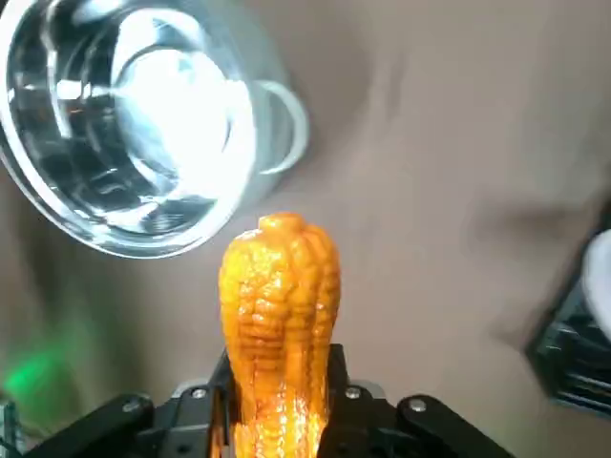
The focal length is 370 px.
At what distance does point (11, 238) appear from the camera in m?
0.539

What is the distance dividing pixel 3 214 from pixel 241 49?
463mm

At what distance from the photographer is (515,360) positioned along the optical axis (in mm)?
450

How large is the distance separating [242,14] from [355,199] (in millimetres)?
219

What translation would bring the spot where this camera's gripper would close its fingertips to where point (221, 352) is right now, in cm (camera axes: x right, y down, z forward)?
(-11.5, 12.4, 38.3)

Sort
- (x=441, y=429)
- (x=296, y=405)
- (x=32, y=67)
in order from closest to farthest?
(x=441, y=429) < (x=296, y=405) < (x=32, y=67)

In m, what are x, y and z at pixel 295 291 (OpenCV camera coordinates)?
(-0.003, 0.018, 0.110)

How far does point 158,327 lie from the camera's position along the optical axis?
0.546m

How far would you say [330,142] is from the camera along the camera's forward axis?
404 mm

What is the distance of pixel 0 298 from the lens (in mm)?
588

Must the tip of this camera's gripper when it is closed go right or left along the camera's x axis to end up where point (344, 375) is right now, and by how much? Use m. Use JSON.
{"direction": "right", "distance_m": 0.021}

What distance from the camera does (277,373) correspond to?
0.116 metres

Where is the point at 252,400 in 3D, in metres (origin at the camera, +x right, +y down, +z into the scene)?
(-0.018, 0.055, 0.120)

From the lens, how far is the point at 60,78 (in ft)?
1.132

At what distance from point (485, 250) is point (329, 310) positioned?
35.0 cm

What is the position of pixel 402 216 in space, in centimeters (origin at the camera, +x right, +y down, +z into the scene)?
(10.8, -1.6, 41.6)

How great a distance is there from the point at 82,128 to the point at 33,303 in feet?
1.197

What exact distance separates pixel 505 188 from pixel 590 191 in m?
0.079

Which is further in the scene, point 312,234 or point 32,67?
point 32,67

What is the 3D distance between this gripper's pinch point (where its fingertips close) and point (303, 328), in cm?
4.9

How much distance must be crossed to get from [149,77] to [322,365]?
1.158 feet

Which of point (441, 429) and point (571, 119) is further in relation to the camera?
point (571, 119)

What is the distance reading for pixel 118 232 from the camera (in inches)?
13.69

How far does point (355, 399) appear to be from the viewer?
10.5 centimetres

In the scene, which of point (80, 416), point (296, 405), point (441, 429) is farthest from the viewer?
point (80, 416)

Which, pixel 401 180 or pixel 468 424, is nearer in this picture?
pixel 468 424

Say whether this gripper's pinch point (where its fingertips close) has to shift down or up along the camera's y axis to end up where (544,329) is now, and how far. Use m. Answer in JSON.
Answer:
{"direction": "down", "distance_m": 0.057}
